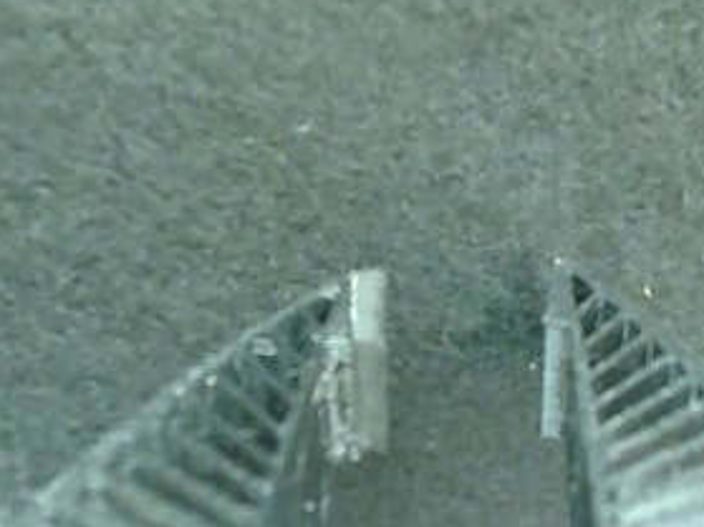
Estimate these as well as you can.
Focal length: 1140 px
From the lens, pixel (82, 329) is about 15.3 centimeters away.
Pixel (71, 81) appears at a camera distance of 14.8 centimeters.
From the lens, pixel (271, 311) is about 15.1 centimeters away.
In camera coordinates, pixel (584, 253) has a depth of 14.9 centimeters.
